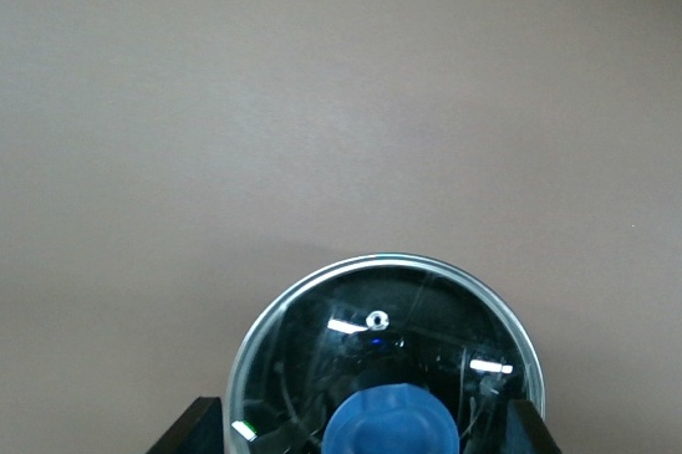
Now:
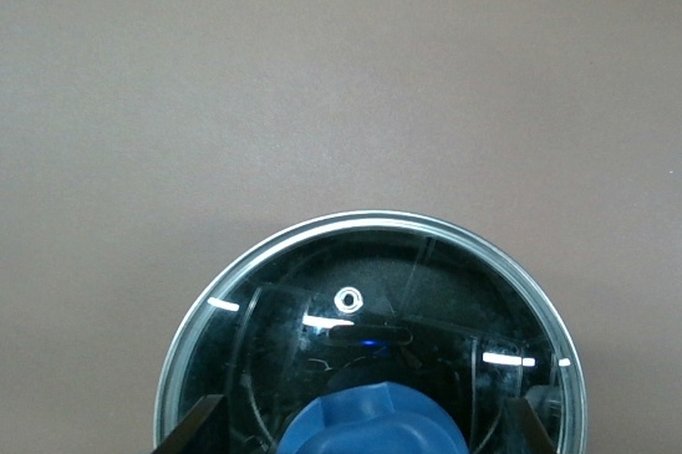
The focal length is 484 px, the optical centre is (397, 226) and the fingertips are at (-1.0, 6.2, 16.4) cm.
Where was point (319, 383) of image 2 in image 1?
[350, 377]
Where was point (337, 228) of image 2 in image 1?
[369, 265]
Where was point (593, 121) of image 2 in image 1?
[573, 179]
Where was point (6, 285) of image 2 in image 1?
[92, 277]
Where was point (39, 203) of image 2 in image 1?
[121, 214]
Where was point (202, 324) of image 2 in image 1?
[267, 327]
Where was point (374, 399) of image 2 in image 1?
[396, 394]
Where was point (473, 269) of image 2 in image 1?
[469, 301]
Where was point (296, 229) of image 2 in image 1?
[338, 265]
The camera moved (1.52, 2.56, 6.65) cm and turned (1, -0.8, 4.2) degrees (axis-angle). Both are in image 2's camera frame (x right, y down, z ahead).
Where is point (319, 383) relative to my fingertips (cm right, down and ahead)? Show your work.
Match in image 1: (350, 377)
Lens distortion: small
With the camera's turn undone = (350, 377) rotated by (-1, 0.8, -4.2) degrees = (368, 389)
Disparity in x = 368 − 319 = 49 px
Pixels from centre = 368 − 397 = -29 px
Depth = (focal length × move right − pixels from centre × move ahead) / disparity = (484 × 1.52 − (-29) × 6.65) / 49 = (735.68 − (-192.85)) / 49 = 928.53 / 49 = 18.9 cm
Right of the camera = (x − centre x) × depth / focal length = (319 − 397) × 18.9 / 484 = -3.0 cm
Down from the camera = (y − centre y) × depth / focal length = (383 − 226) × 18.9 / 484 = 6.1 cm
From the fingertips = (right, down, depth) − fingertips = (-3.0, 6.1, 18.9) − (-1.0, 6.2, 16.4) = (-2.0, -0.1, 2.5) cm
Between the fingers? no
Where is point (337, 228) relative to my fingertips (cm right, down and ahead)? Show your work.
Match in image 1: (369, 265)
Lens distortion: small
With the camera's turn undone = (369, 265) rotated by (-1, 0.8, -4.2) degrees = (379, 275)
Disparity in y = 275 − 228 = 47 px
Pixels from centre = 275 − 226 = 49 px
Depth = (focal length × move down − pixels from centre × move ahead) / disparity = (484 × 2.56 − 49 × 6.65) / 47 = (1239.04 − 325.85) / 47 = 913.19 / 47 = 19.4 cm
Right of the camera = (x − centre x) × depth / focal length = (337 − 397) × 19.4 / 484 = -2.4 cm
Down from the camera = (y − centre y) × depth / focal length = (228 − 226) × 19.4 / 484 = 0.1 cm
From the fingertips = (right, down, depth) − fingertips = (-2.4, 0.1, 19.4) − (-1.0, 6.2, 16.4) = (-1.4, -6.1, 3.0) cm
Between the fingers? no
